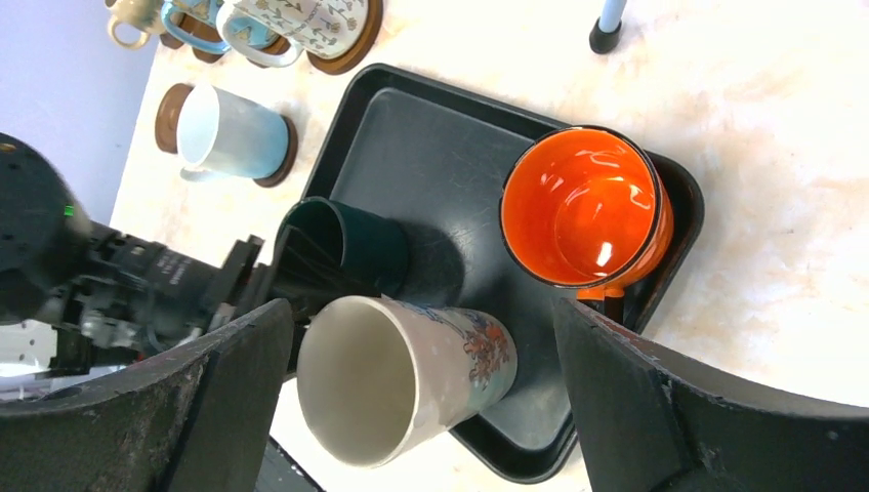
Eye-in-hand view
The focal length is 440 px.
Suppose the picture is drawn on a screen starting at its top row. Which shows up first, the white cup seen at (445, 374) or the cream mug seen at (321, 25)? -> The cream mug.
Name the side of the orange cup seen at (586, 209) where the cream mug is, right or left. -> Left.
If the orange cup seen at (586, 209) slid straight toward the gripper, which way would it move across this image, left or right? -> Left.
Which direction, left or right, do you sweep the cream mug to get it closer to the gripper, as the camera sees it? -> Right.
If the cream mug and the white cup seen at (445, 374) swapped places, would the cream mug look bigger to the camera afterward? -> Yes.
